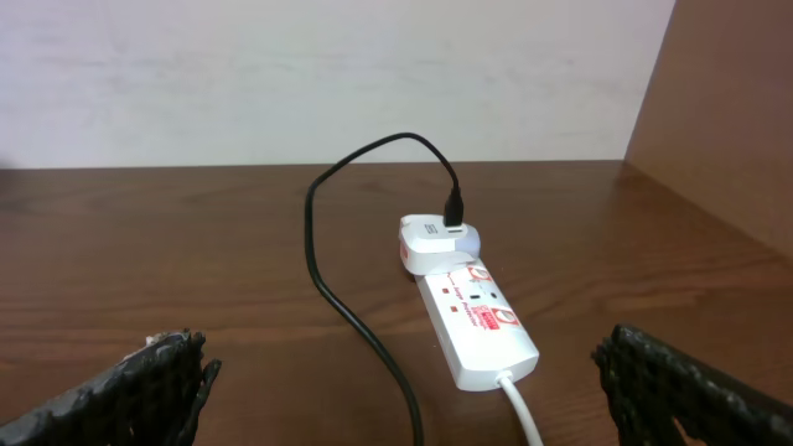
Tell me how far into the scene the white adapter at (436, 238) sits, measured from the camera. In mm, please.
Relative to the camera, the white adapter at (436, 238) sits at a depth of 347 mm.
Work out how far left or right the white adapter at (436, 238) is from the claw. In mm, please.
The side-to-side move that centers the gripper on the white adapter at (436, 238) is 36 mm to the right.
